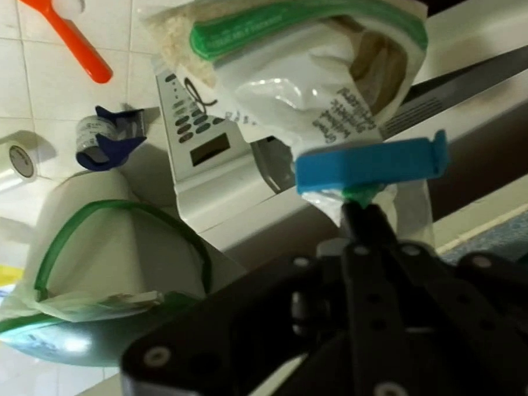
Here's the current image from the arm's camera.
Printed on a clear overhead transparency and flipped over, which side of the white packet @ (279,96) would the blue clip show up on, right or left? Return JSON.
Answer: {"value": "left"}
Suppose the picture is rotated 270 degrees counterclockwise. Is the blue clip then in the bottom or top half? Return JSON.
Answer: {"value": "bottom"}
